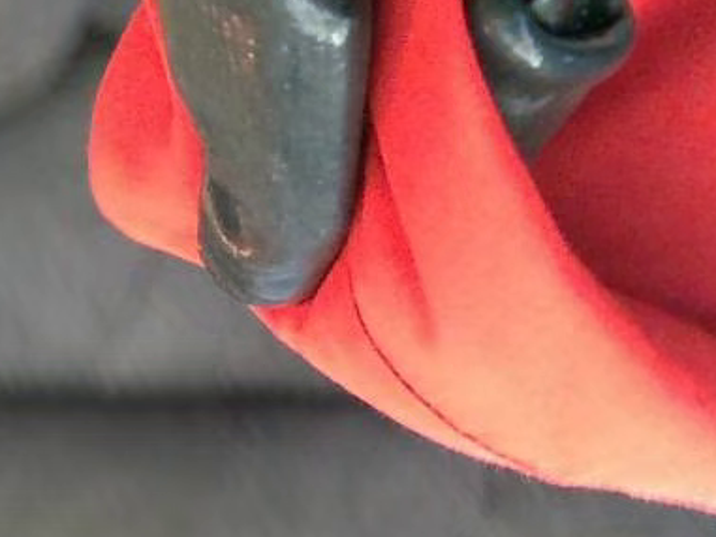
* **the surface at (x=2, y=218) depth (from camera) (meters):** 0.587
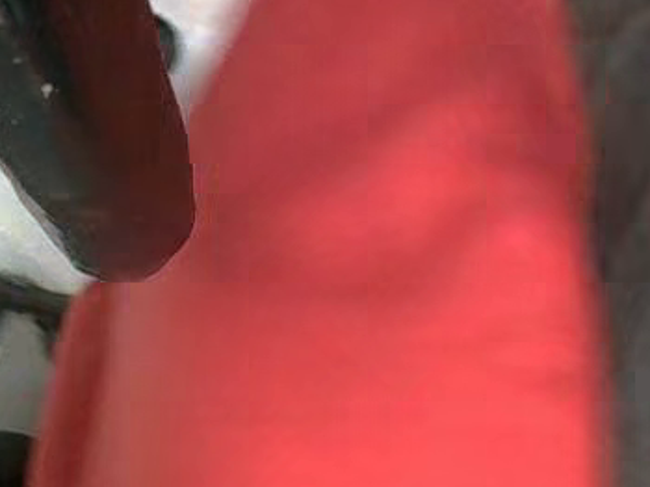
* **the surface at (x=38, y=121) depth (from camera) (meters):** 0.063
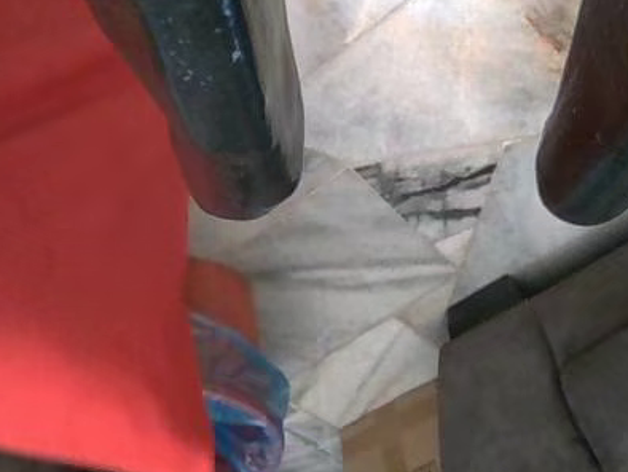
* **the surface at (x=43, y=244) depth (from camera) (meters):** 0.370
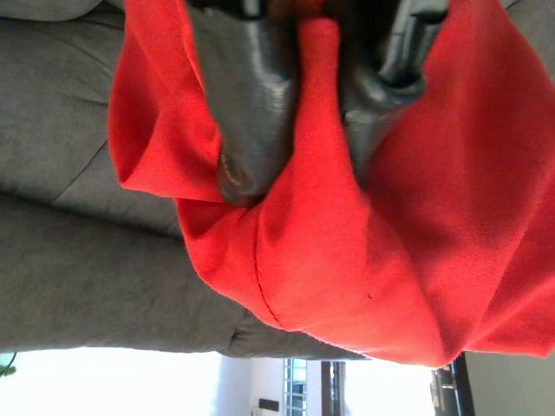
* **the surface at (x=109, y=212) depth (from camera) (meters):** 0.579
